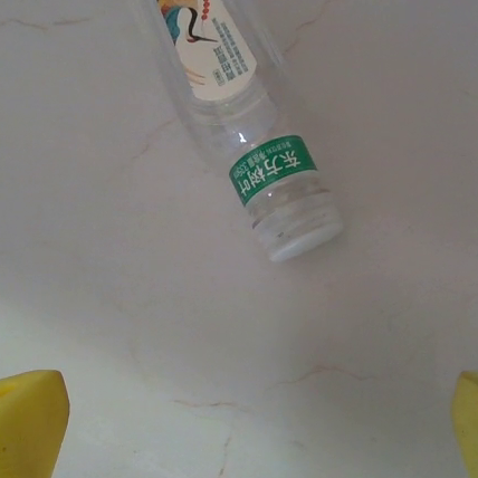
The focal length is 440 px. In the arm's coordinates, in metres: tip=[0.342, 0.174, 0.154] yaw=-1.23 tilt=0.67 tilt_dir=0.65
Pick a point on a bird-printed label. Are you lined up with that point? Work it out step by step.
Bird-printed label: at (214, 53)
Going straight down, the gripper lands at: (321, 345)
Gap right in the picture ≈ -0.040 m
Gap up in the picture ≈ 0.133 m
Picture right, in the arm's axes = (cos(yaw), sin(yaw)) = (cos(-1.23), sin(-1.23)) = (0.334, -0.942)
Picture up, in the arm's axes = (-sin(yaw), cos(yaw)) = (0.942, 0.334)
Move = gap right × picture right + gap up × picture up = -0.040 × (0.334, -0.942) + 0.133 × (0.942, 0.334) = (0.112, 0.082) m
Goal = tip + move = (0.342, 0.174) + (0.112, 0.082) = (0.454, 0.256) m
Distance to move = √(0.112² + 0.082²) = 0.139 m
Lined up (within 0.02 m)? 0.139 ≥ 0.02, so no
